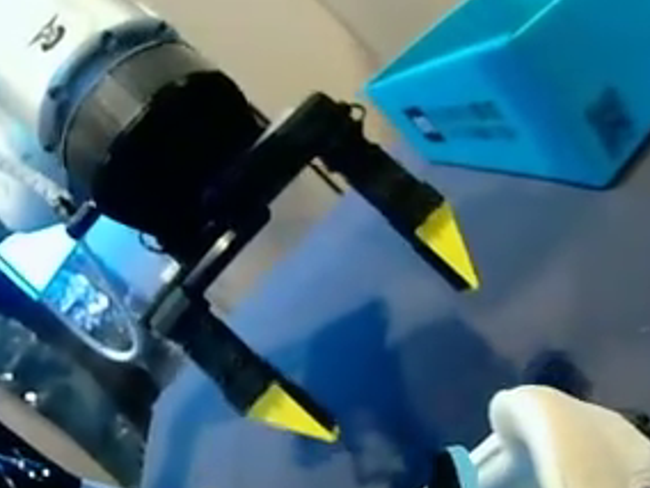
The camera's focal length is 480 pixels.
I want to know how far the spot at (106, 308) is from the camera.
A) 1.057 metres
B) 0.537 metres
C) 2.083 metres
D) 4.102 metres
C) 2.083 metres
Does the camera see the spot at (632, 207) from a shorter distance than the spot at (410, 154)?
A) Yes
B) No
A) Yes
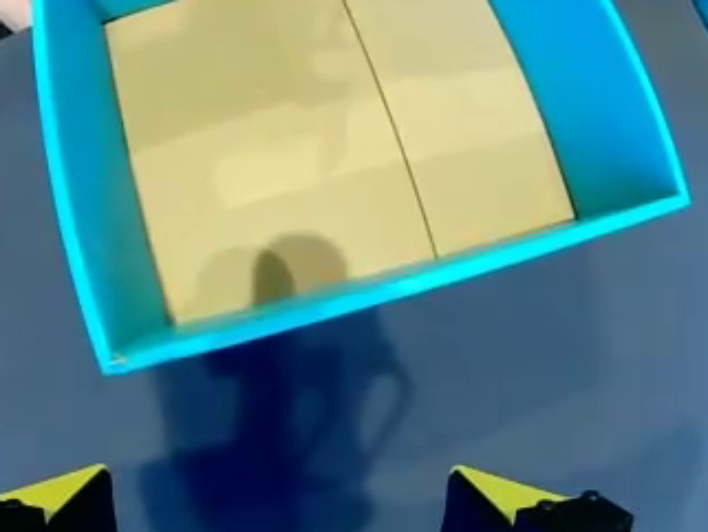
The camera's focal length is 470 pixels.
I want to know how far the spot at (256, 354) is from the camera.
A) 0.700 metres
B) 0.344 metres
B) 0.344 metres
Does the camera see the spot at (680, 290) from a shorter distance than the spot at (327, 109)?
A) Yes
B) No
B) No
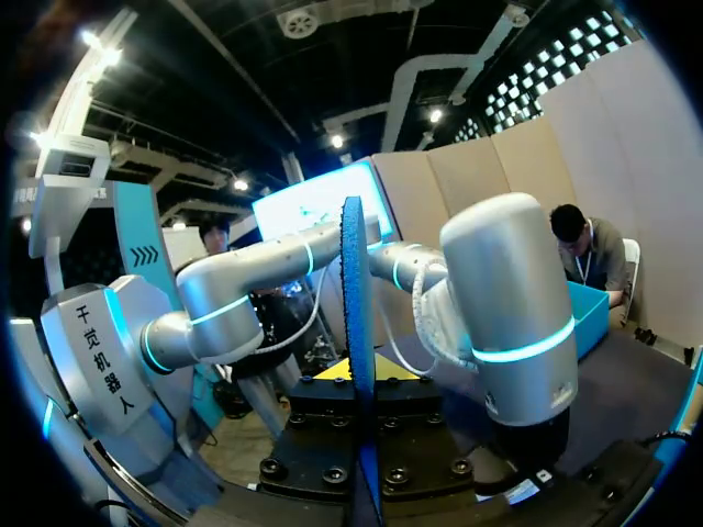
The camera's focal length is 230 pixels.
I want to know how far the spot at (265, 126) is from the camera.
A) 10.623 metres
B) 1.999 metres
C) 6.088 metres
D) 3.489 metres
D) 3.489 metres
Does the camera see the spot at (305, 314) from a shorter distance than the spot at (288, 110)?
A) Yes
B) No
A) Yes
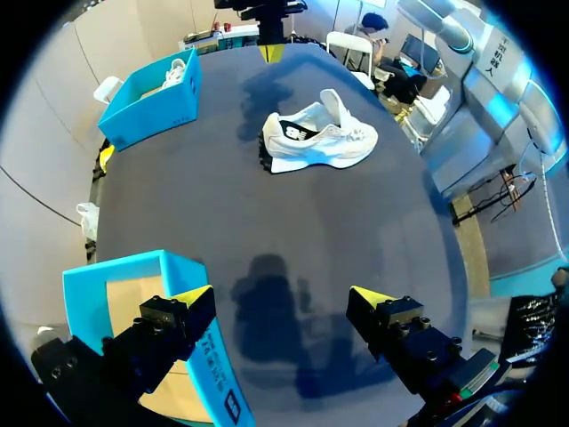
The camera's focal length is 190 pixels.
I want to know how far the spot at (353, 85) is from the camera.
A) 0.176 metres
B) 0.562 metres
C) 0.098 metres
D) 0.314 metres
B) 0.562 metres
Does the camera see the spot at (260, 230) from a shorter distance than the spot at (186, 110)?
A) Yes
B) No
A) Yes
